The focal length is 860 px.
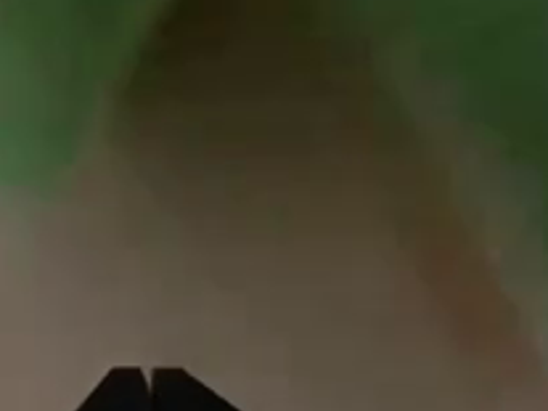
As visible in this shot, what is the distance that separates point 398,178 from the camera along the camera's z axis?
0.625 ft

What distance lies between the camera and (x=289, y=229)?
185mm

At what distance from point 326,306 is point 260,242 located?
0.019m

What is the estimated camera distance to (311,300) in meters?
0.180

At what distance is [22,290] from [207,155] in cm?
5.0

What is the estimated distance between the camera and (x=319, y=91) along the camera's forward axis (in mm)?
197

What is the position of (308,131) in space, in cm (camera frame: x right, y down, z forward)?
(0.6, -1.6, 19.3)

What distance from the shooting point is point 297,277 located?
0.181 m

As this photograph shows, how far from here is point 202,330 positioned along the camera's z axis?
0.576 ft

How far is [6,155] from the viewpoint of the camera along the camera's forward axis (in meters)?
0.179

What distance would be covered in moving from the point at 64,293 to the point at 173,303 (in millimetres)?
23

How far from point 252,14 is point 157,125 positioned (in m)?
0.035

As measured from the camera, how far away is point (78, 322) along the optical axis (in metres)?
0.174

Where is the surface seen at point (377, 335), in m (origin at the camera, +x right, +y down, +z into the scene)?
(0.020, 0.026, 0.178)

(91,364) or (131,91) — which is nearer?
(91,364)

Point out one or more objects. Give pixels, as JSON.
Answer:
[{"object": "green cloth", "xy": [424, 22]}]
